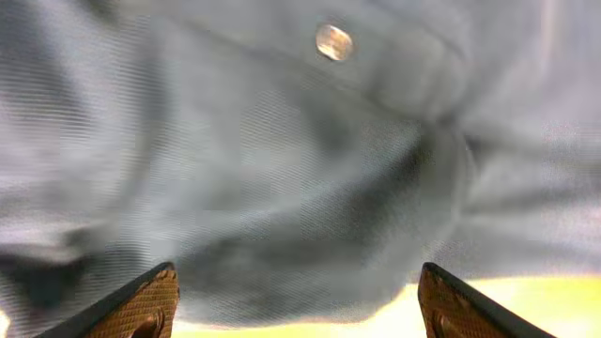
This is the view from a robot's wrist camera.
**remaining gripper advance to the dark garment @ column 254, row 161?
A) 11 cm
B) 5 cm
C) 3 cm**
B

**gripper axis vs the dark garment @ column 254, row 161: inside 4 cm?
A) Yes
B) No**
A

